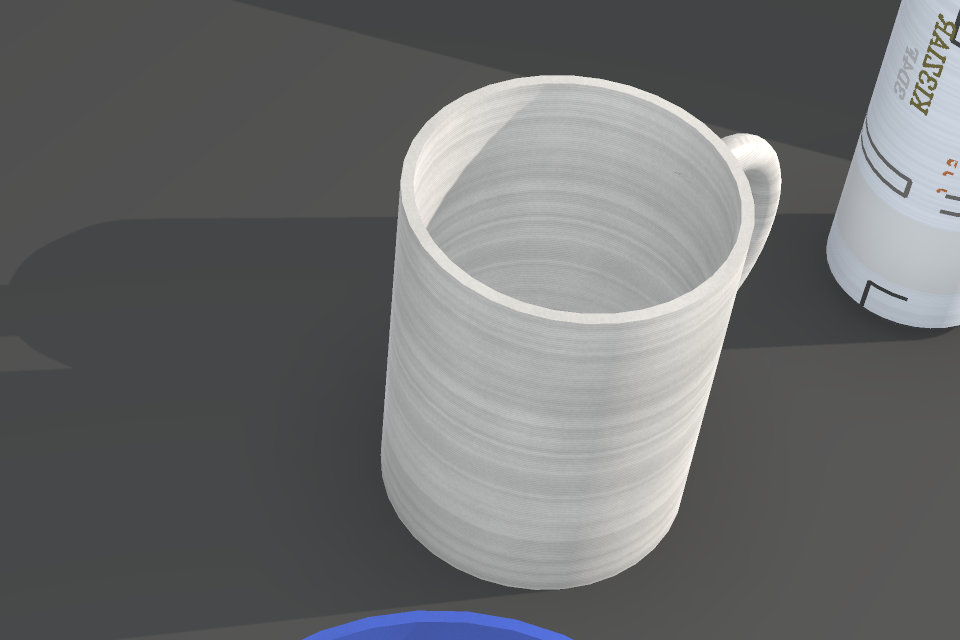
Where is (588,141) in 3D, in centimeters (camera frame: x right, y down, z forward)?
(2.8, -4.5, 48.3)

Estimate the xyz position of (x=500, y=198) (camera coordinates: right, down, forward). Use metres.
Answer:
(0.005, -0.032, 0.495)

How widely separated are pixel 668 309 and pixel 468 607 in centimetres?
10.9

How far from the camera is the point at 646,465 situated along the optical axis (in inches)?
18.26

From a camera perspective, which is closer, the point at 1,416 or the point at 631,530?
the point at 631,530

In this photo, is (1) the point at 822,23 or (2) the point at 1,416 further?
(1) the point at 822,23

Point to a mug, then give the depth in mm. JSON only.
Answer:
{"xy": [541, 393], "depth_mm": 434}

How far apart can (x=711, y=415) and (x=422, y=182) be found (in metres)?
0.125

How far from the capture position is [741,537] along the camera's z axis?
0.508 m

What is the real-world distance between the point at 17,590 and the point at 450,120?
160 millimetres

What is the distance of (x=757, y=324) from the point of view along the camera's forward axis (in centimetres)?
56.1

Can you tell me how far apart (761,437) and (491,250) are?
9.4 centimetres

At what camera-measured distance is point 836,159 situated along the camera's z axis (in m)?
0.613

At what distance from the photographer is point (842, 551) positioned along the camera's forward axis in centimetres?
50.8

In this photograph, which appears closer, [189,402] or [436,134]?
[436,134]

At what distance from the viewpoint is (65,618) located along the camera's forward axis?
474 mm

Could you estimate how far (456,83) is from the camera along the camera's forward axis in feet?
2.042

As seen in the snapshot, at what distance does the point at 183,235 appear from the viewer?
1.857ft
